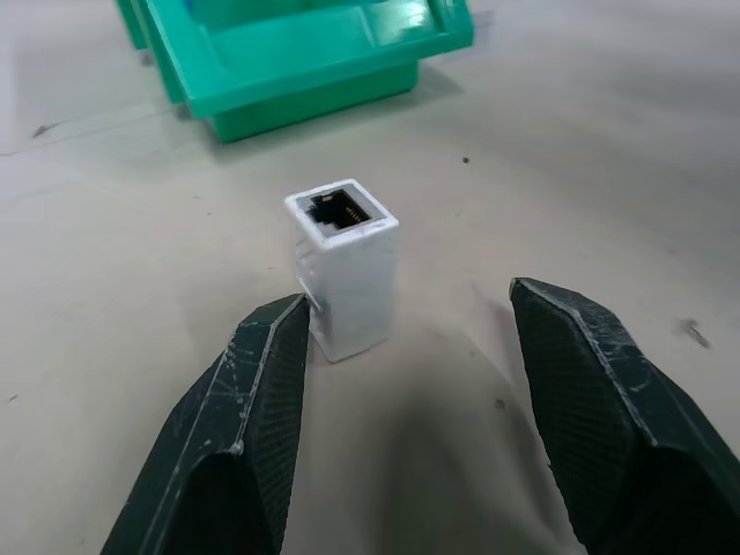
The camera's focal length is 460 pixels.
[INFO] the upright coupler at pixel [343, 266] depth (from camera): 9.0 cm
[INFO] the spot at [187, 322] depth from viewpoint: 11.6 cm
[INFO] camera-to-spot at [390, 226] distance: 9.0 cm
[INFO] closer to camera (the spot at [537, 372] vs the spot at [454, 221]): The spot at [537, 372]
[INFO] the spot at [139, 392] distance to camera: 10.2 cm
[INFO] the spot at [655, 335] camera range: 10.3 cm
